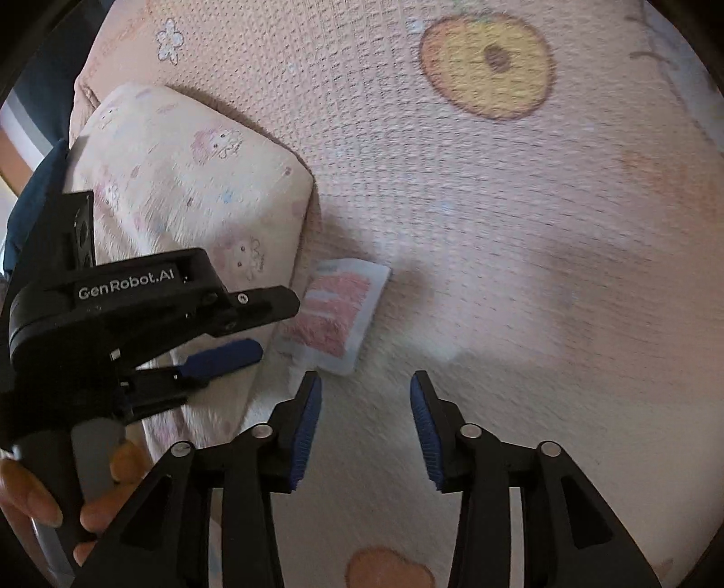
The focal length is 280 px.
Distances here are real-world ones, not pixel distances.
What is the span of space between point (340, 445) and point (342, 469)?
0.056 ft

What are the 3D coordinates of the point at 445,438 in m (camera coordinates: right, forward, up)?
(0.026, 0.076, -0.041)

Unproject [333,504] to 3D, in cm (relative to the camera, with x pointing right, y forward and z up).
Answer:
(-1.9, 15.0, -13.2)

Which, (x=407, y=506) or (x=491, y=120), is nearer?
(x=491, y=120)

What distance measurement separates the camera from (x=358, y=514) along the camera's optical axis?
0.144m

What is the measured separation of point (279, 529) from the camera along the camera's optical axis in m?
0.145

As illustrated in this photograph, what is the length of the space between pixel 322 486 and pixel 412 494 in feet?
0.197

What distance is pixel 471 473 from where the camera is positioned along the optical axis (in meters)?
0.062

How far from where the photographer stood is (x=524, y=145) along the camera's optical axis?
0.334 ft

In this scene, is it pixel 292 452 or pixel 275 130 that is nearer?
pixel 292 452

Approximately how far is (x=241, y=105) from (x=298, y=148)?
68 millimetres

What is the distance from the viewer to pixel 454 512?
0.435 feet

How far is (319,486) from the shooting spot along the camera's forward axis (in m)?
0.158

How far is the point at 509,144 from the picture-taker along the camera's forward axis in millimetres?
106

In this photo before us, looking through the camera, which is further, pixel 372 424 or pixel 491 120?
pixel 372 424

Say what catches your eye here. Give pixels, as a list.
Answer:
- pink waffle-weave blanket [521,253]
- pouch [335,312]

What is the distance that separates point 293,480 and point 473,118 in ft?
0.538

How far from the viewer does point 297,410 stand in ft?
0.297
